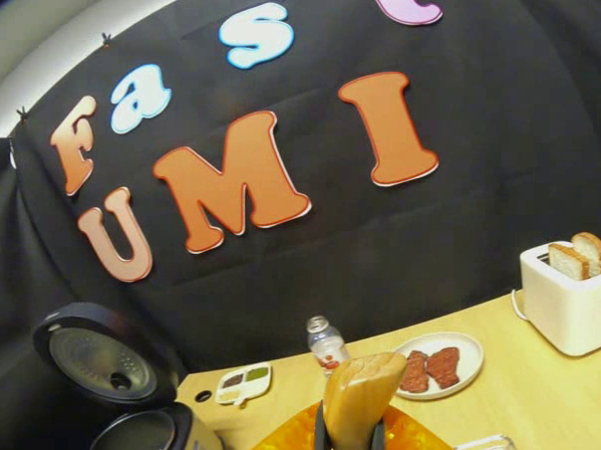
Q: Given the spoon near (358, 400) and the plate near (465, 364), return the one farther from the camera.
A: plate
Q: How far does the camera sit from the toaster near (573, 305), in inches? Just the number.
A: 12.6
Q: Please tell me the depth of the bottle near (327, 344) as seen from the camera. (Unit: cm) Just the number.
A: 53.9
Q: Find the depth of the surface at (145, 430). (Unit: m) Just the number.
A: 0.401
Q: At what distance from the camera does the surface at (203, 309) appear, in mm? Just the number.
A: 879
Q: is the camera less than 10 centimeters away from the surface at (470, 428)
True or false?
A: false
